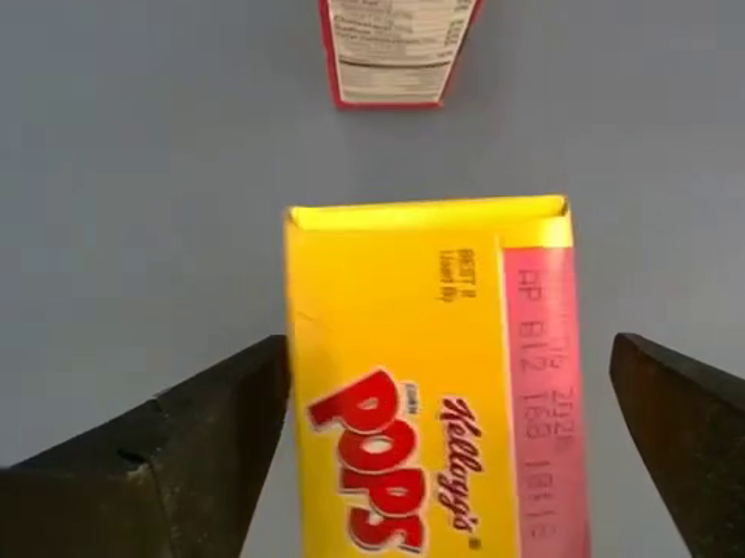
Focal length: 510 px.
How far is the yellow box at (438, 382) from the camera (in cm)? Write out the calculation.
Physical span ~ 4.1 cm
Edge pixels: (292, 390), (579, 375)
Apparent span = sqrt((579 - 292)**2 + (390 - 375)**2) = 287 px
Depth = focal length * physical span / apparent span = 510 * 4.1 / 287 = 7.3 cm
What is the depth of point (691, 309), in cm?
20.2
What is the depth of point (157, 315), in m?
0.20
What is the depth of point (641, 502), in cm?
20.3
